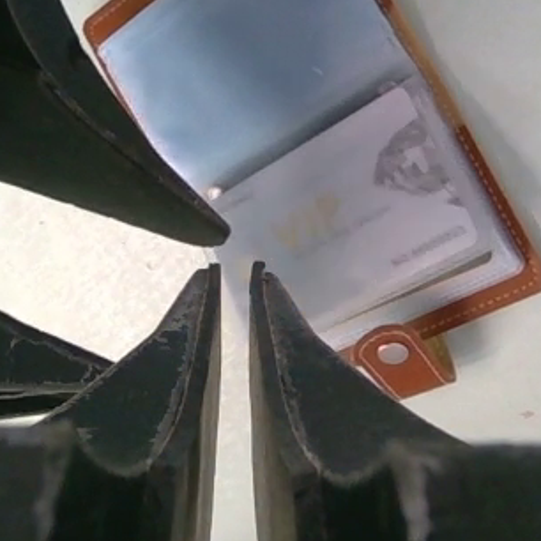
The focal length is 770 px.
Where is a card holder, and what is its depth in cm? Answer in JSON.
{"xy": [269, 66], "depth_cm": 25.3}
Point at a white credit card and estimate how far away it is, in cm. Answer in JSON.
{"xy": [352, 216], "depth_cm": 24.6}
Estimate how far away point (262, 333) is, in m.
0.108
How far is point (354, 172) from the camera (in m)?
0.245
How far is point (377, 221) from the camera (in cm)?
24.2
